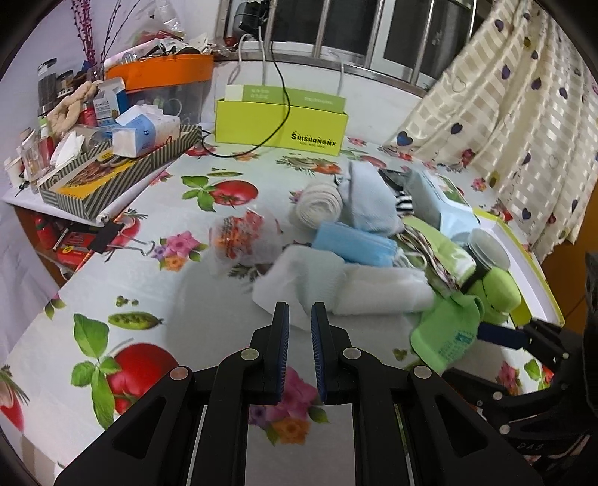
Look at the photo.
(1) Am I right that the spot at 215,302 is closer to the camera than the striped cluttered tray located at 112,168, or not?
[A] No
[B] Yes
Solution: [B]
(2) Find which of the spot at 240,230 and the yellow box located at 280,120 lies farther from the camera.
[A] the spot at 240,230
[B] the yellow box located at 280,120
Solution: [B]
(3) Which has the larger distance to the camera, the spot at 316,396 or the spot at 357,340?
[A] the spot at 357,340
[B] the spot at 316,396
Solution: [A]
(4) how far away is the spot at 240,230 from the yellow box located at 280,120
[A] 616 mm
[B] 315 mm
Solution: [B]
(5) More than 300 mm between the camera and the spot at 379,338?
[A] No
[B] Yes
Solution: [A]
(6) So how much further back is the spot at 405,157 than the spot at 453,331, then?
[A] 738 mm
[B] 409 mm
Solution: [B]
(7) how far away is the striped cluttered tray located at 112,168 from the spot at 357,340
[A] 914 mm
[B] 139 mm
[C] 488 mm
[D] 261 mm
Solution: [C]
